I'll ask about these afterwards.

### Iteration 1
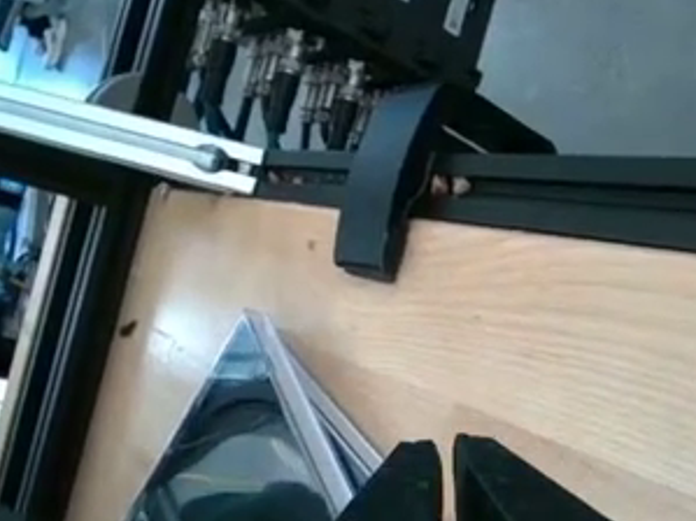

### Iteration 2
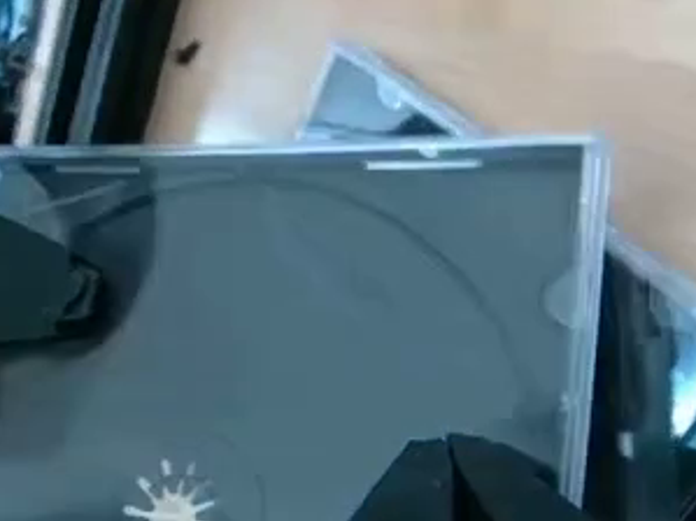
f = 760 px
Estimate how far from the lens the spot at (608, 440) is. 111 mm
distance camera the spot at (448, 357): 116 mm
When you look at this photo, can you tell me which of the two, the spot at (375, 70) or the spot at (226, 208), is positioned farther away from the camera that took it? the spot at (375, 70)
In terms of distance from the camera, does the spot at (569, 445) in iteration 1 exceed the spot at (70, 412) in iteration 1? no
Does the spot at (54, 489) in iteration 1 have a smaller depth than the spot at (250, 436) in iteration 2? no
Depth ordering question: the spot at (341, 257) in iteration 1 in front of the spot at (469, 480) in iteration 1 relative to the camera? no
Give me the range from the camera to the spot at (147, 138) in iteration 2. 272 mm
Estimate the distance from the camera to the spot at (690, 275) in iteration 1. 146 mm
